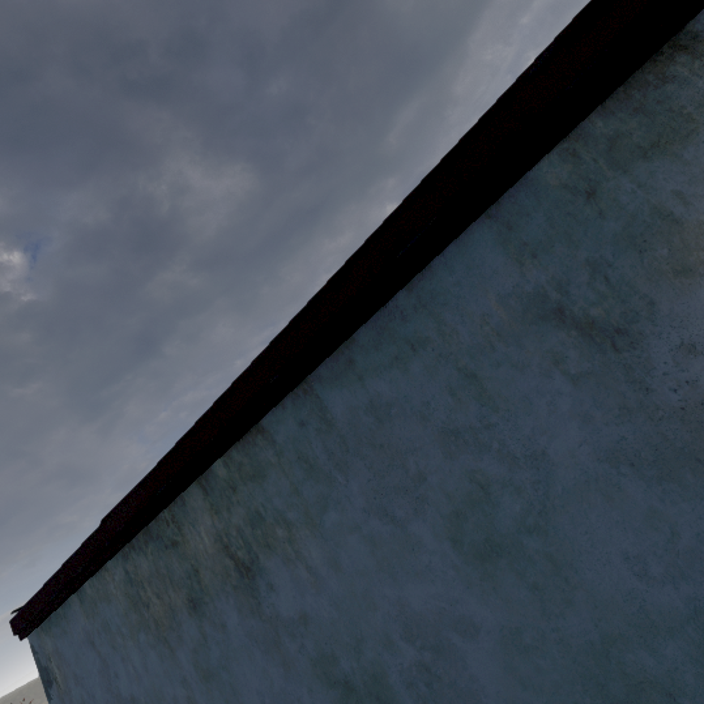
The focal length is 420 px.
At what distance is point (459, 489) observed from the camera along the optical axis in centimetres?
190

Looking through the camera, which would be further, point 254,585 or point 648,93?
point 254,585

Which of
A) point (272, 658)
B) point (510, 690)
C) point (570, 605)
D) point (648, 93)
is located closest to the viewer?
point (648, 93)

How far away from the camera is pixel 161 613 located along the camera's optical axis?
338 centimetres

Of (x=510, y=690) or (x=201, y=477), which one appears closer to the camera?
(x=510, y=690)

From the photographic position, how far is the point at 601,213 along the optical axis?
146 centimetres

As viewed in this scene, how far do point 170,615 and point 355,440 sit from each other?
2385 mm

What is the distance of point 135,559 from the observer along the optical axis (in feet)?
11.5

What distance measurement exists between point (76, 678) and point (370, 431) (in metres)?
4.66

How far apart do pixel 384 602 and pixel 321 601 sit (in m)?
0.43

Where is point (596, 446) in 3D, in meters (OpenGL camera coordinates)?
(0.91, -0.34, -1.58)

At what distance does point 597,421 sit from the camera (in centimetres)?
156

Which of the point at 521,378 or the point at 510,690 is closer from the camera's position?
the point at 521,378

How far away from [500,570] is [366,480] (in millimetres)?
702

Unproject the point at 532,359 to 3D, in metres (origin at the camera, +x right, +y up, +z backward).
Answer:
(0.71, -0.03, -1.65)

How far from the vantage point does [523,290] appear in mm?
1634

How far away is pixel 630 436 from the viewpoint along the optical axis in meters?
1.51

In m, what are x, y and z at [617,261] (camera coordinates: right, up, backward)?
(0.93, 0.32, -1.45)

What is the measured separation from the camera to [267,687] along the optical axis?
279 cm

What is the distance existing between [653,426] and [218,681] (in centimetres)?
325

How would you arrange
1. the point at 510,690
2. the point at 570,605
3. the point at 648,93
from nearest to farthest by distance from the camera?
the point at 648,93 → the point at 570,605 → the point at 510,690

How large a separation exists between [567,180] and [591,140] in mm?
148

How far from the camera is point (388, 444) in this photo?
2.06 meters
